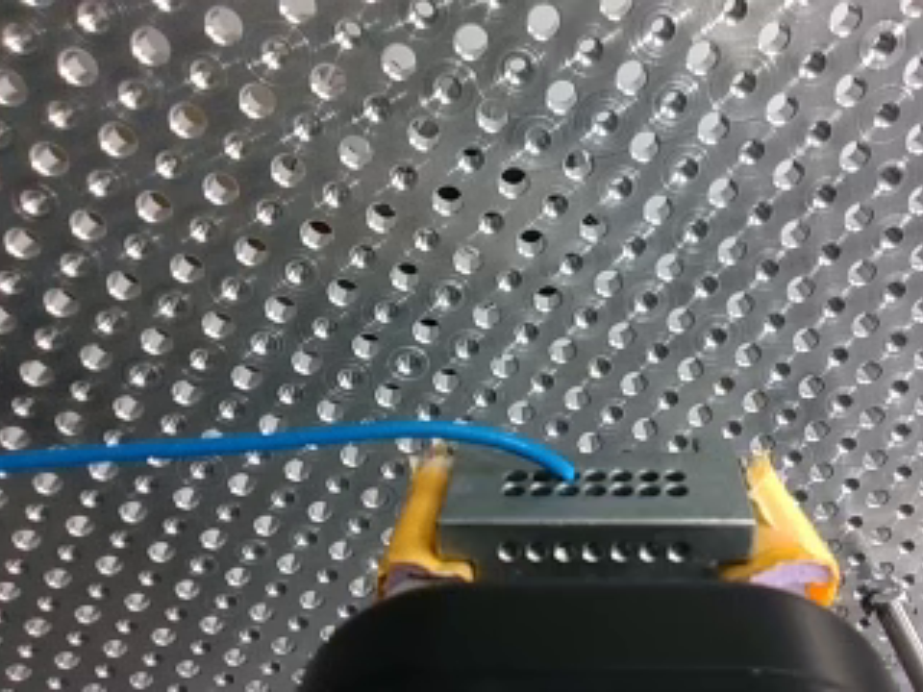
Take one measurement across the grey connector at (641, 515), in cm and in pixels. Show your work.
Physical size ≈ 4.0 cm
Edge pixels: (442, 518), (751, 514)
Size in the image = √((751 − 442)² + (518 − 514)²) = 309 px
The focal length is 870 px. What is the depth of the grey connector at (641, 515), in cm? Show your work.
Distance = focal length × physical size / size in the image = 870 × 4.0 / 309 = 11.3 cm
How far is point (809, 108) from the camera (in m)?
0.251
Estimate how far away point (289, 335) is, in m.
0.275
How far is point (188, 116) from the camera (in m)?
0.237
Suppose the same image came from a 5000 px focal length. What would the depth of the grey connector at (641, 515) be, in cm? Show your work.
Distance = focal length × physical size / size in the image = 5000 × 4.0 / 309 = 64.7 cm
